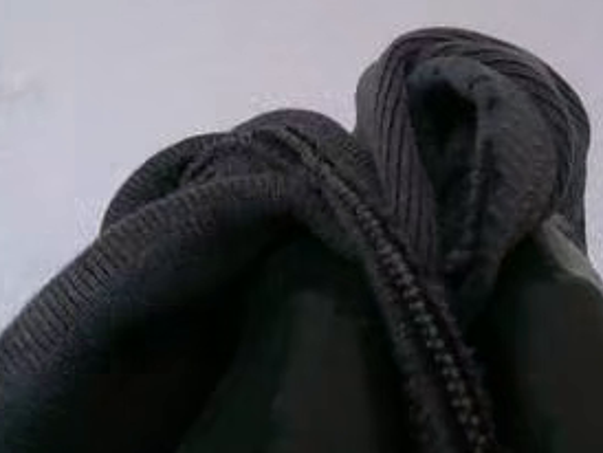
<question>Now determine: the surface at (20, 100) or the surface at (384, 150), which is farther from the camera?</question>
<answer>the surface at (20, 100)</answer>
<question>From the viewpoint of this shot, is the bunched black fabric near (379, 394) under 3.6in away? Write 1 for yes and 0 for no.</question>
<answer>1</answer>
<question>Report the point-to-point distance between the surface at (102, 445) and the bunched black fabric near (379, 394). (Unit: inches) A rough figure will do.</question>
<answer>approx. 1in</answer>
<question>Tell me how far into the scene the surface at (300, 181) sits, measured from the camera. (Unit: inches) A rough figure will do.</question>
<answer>approx. 3in</answer>
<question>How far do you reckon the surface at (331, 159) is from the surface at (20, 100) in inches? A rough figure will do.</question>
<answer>approx. 27in</answer>
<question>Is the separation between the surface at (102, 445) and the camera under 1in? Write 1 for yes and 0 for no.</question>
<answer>0</answer>
